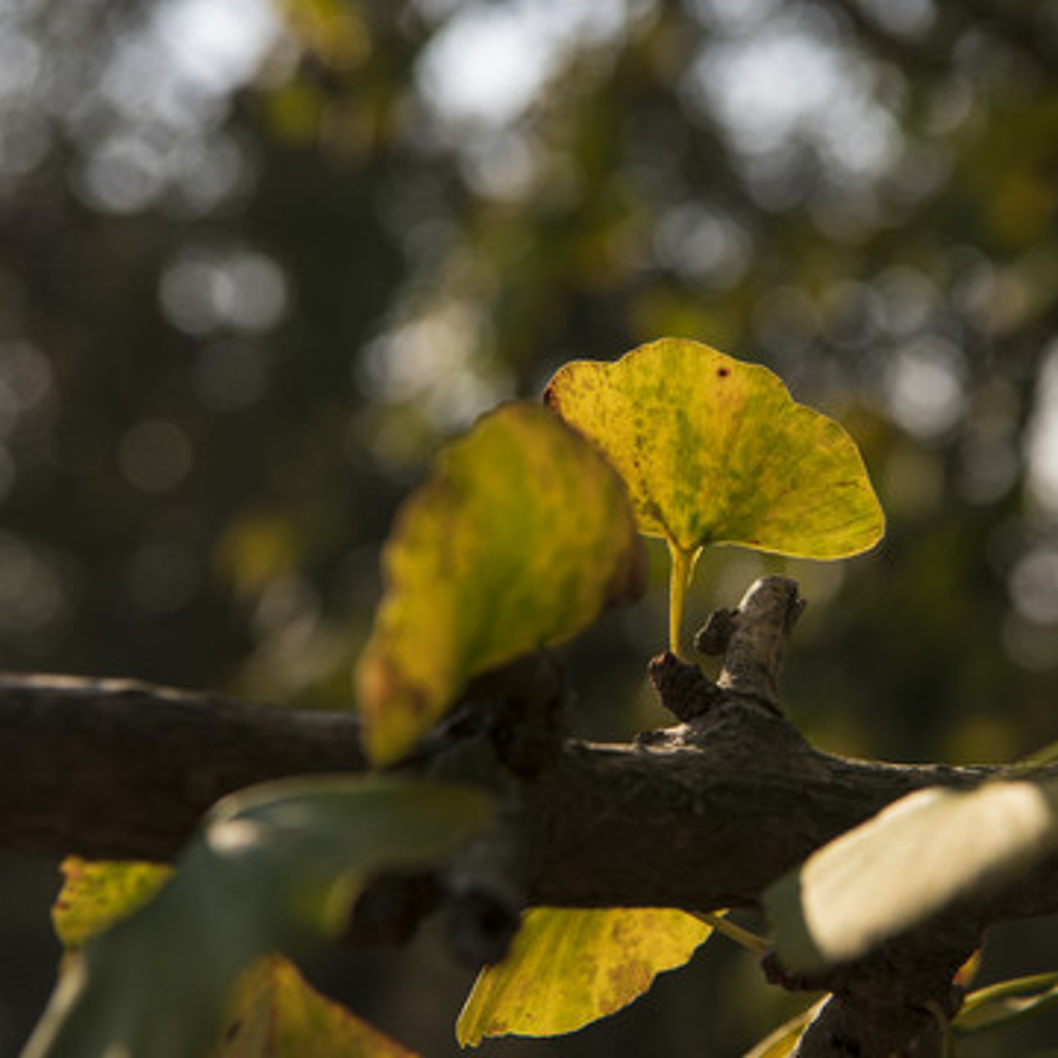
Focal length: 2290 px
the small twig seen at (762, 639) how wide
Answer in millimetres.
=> 8 millimeters
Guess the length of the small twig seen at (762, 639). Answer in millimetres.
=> 18 millimeters
